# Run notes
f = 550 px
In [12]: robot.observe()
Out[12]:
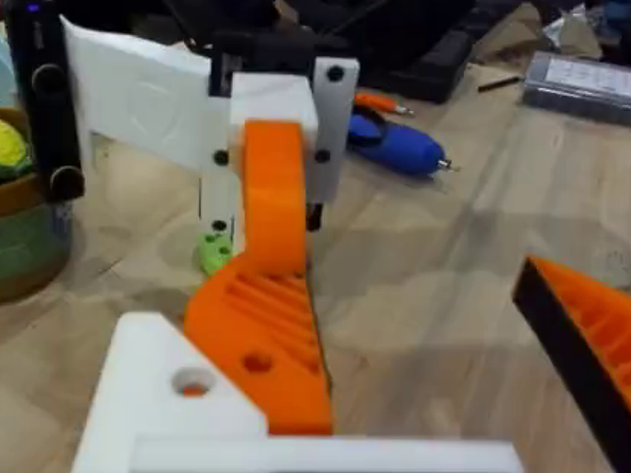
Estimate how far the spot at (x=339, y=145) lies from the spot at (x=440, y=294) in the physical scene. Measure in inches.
Best guess: 9.2 inches.
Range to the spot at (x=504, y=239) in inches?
That's 20.7 inches.
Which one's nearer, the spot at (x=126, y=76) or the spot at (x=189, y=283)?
The spot at (x=126, y=76), by the look of it.
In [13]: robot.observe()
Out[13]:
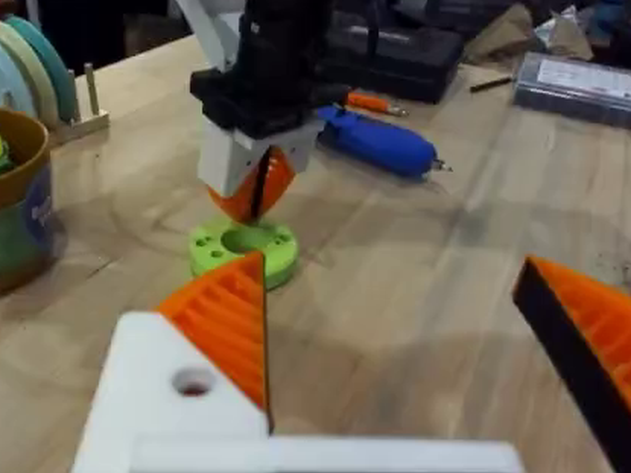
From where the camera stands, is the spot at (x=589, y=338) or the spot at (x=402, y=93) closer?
The spot at (x=589, y=338).
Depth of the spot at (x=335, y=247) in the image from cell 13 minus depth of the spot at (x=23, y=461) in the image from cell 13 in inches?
7.8 inches more distance.
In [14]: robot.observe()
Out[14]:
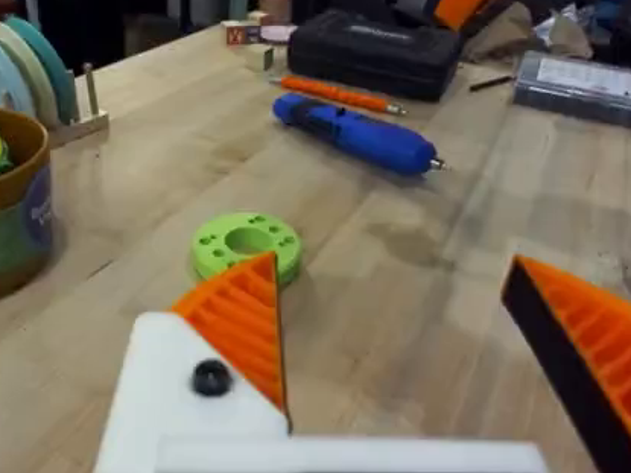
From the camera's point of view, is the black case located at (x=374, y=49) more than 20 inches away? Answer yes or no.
yes
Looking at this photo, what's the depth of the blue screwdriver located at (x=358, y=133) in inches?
Looks like 23.8 inches.
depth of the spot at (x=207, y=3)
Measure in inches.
124.1 inches from the camera.
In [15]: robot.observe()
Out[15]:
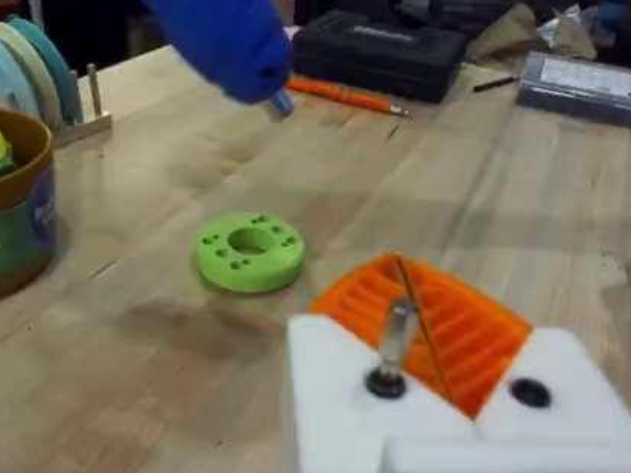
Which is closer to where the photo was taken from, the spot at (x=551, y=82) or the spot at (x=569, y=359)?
The spot at (x=569, y=359) is nearer the lens.
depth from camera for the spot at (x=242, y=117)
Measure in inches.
Its depth is about 27.2 inches.
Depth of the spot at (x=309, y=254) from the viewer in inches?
Approximately 18.7 inches.
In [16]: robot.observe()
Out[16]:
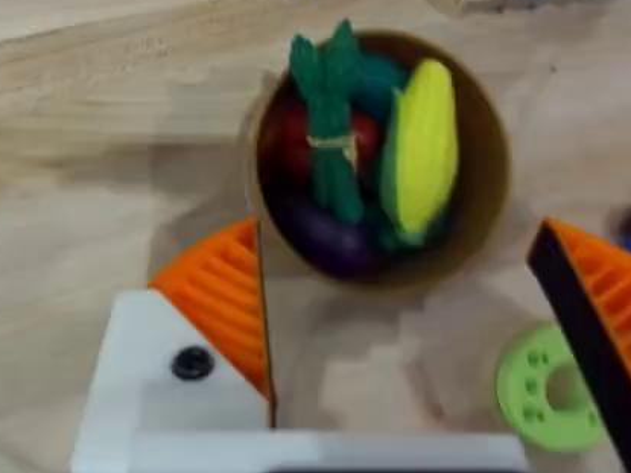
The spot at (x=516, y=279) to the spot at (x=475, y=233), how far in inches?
It's about 4.5 inches.
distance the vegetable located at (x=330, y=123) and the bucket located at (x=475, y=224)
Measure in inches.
It's about 3.9 inches.
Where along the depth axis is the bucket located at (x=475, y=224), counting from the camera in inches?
12.8 inches.
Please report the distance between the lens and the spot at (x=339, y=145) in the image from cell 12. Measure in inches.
It's roughly 10.0 inches from the lens.
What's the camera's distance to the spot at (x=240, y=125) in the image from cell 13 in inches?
It's about 14.5 inches away.
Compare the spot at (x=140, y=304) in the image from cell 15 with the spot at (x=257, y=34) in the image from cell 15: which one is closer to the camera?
The spot at (x=257, y=34) in the image from cell 15, I think.
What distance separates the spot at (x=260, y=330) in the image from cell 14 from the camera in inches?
The depth is 6.0 inches.
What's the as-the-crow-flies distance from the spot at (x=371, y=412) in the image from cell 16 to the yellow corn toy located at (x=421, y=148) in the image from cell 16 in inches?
Around 7.4 inches.
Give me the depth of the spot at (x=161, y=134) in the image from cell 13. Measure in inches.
Roughly 24.7 inches from the viewpoint.
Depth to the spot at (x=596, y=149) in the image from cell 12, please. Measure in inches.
Its depth is about 28.0 inches.
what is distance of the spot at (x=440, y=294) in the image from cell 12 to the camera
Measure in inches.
About 17.8 inches.
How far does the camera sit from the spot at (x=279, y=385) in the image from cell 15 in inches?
Maybe 14.0 inches.
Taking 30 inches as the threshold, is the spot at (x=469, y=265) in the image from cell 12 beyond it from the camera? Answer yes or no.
no
